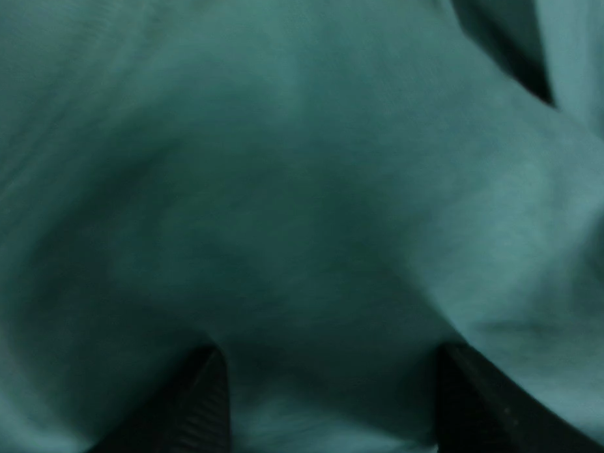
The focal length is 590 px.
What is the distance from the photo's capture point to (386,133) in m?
0.110

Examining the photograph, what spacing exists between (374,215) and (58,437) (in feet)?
0.257

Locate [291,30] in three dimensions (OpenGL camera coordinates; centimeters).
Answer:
(-0.2, 3.4, -10.5)

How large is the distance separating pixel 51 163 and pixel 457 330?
0.083 metres

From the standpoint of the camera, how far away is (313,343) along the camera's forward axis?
0.116m

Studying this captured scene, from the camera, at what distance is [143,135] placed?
0.107 metres

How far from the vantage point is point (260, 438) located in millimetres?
124

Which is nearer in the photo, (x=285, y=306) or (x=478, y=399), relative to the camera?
(x=478, y=399)

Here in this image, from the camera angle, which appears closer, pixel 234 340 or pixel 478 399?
pixel 478 399

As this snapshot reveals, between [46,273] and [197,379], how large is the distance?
38 mm

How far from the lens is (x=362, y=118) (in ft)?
0.358

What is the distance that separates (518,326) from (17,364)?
101 mm

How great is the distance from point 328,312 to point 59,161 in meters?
0.056

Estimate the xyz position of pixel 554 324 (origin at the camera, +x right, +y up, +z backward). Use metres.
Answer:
(0.053, -0.021, -0.124)

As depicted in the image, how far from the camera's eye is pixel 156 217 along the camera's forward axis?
11.0 centimetres

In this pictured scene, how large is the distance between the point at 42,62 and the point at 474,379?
0.090m

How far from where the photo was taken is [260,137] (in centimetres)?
10.9

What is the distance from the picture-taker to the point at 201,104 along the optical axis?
0.107 meters

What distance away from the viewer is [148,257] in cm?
11.1

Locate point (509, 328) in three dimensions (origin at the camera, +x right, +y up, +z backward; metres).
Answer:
(0.043, -0.021, -0.122)
